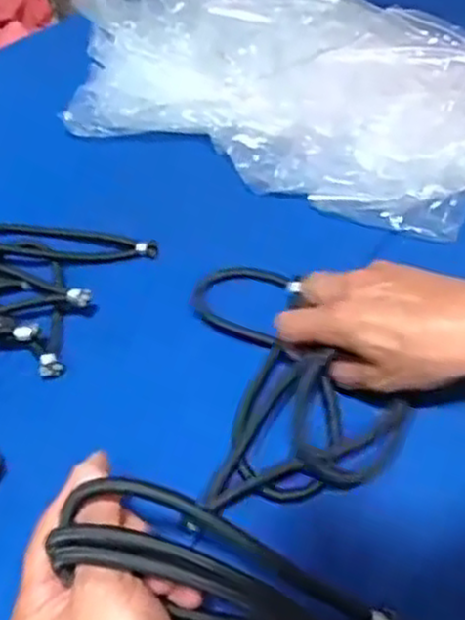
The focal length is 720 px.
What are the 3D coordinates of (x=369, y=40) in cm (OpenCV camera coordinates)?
(14.8, -29.0, 75.8)

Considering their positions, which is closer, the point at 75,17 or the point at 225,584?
the point at 225,584

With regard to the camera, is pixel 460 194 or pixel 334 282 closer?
pixel 334 282

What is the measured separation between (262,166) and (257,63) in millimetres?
141

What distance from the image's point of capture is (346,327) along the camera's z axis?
17.31 inches

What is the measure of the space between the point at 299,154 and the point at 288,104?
6.1 cm

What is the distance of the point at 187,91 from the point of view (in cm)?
74.5

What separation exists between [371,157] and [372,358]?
0.284m

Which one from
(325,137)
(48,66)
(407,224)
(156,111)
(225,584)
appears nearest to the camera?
(225,584)

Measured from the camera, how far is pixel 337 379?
1.574 feet

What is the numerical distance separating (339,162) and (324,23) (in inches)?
8.95

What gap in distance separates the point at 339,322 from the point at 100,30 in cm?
52.2

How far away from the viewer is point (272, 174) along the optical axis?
66.2cm

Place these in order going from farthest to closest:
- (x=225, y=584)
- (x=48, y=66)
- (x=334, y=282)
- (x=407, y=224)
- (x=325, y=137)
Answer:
(x=48, y=66)
(x=325, y=137)
(x=407, y=224)
(x=334, y=282)
(x=225, y=584)

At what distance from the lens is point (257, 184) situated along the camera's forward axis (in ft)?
2.216

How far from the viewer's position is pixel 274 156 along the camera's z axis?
2.274ft

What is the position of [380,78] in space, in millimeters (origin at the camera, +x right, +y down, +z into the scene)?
(152, -237, 724)

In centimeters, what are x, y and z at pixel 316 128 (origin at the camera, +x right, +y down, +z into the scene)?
(8.2, -17.8, 69.6)

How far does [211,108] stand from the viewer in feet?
2.425

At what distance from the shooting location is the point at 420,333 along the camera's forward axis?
0.423 m

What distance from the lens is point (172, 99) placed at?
2.468ft

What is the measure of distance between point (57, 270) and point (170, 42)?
1.037 feet

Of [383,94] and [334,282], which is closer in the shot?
[334,282]
